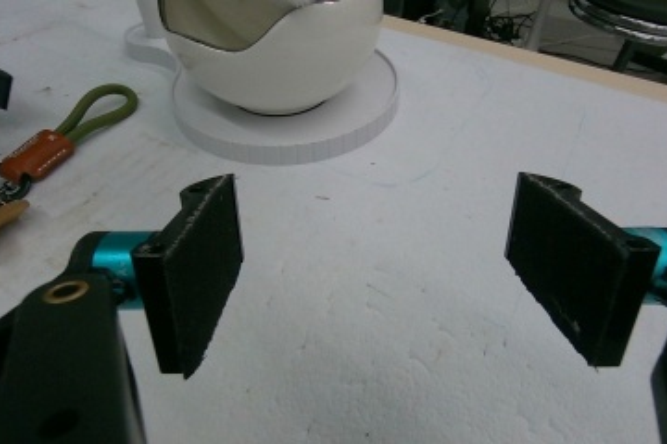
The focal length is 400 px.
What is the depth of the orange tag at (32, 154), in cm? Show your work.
True span ≈ 2.4 cm
Opposite edges: (24, 143), (47, 174)
Span in pixels = √((47 − 24)² + (174 − 143)²) = 39 px
Distance = focal length × true span / span in pixels = 400 × 2.4 / 39 = 24.6 cm
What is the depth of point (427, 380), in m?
0.16
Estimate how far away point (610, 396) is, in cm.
15.9
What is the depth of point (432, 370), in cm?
16.6
